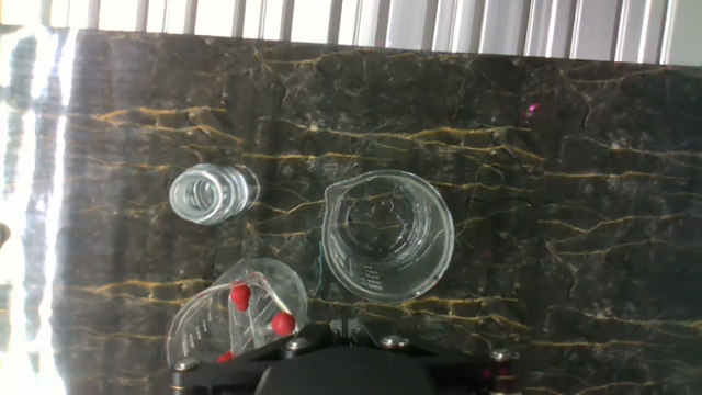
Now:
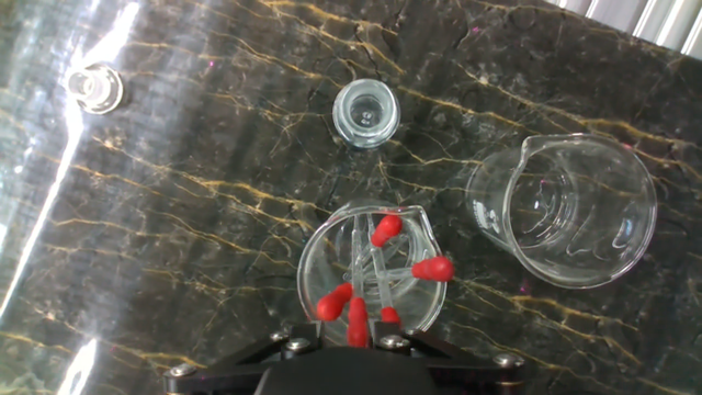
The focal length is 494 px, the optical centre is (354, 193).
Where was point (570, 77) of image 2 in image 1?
[387, 102]
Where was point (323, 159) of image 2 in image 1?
[195, 237]
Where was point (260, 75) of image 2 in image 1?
[115, 181]
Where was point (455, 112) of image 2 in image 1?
[299, 161]
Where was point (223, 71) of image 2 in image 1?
[82, 188]
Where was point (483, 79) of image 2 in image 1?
[313, 127]
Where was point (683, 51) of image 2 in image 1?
[477, 49]
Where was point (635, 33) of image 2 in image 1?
[431, 46]
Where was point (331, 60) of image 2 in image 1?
[174, 149]
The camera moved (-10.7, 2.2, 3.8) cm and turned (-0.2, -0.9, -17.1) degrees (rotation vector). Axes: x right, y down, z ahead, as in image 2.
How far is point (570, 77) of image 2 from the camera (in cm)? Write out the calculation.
Match in image 1: (387, 102)
Lens distortion: small
Corrected for the turn = (387, 102) rotated by (0.2, 0.9, 17.1) degrees = (420, 115)
Parallax in x = 420 - 570 = -150 px
Pixels from centre = 420 - 354 = 66 px
Depth = (focal length * move right - pixels from centre * move ahead) / parallax = (494 * (-10.7) - 66 * 3.8) / (-150) = (-5285.8 - 250.8) / (-150) = -5536.6 / (-150) = 36.9 cm
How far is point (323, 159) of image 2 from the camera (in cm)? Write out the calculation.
Match in image 1: (195, 237)
Lens distortion: small
Corrected for the turn = (195, 237) rotated by (0.2, 0.9, 17.1) degrees = (198, 188)
Parallax in x = 198 - 323 = -125 px
Pixels from centre = 198 - 354 = -156 px
Depth = (focal length * move right - pixels from centre * move ahead) / parallax = (494 * (-10.7) - (-156) * 3.8) / (-125) = (-5285.8 - (-592.8)) / (-125) = -4693 / (-125) = 37.5 cm
